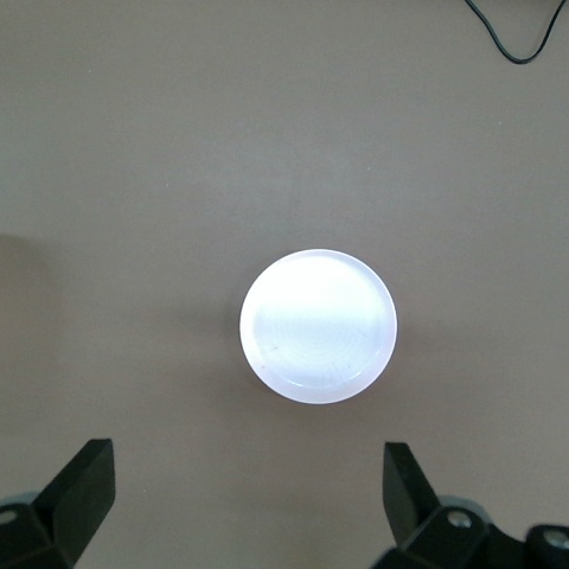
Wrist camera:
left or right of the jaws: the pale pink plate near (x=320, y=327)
right
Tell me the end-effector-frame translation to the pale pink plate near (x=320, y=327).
58 mm to the right, then 35 mm down, then 386 mm forward
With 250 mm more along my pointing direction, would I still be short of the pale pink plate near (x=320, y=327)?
yes
